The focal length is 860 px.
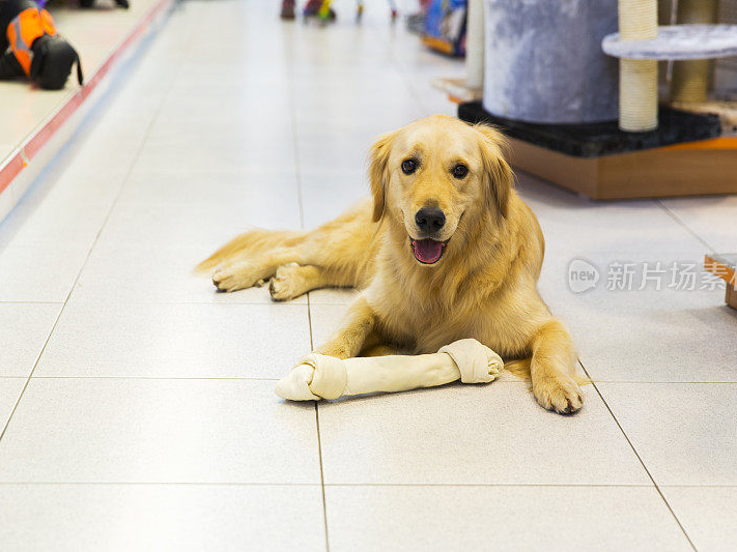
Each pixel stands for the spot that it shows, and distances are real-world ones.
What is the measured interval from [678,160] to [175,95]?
10.6 ft

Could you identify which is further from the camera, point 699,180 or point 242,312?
point 699,180

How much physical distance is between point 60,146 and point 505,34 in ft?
7.26

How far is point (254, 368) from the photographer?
89.3 inches

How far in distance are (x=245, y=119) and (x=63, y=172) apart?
132 centimetres

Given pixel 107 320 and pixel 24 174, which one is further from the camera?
pixel 24 174

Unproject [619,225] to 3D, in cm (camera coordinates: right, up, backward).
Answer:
(100, 20, -342)

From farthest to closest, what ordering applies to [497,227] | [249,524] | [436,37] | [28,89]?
[436,37], [28,89], [497,227], [249,524]

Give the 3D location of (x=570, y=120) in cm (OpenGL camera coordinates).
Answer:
(90, 69, -383)

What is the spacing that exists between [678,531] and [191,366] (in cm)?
126

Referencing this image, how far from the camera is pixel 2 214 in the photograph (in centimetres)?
329

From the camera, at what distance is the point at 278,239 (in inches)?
117

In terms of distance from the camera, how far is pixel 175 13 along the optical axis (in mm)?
9460

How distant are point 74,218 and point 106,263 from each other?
0.54 meters

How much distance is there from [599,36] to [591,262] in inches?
48.6

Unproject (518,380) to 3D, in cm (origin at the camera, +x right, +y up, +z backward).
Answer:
(39, -27, -222)

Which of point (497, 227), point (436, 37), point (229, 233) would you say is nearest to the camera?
point (497, 227)

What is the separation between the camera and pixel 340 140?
4636 millimetres

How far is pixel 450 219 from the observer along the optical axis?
6.79 feet

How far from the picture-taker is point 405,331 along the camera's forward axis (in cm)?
234

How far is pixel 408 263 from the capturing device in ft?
7.41

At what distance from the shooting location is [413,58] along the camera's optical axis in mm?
7151
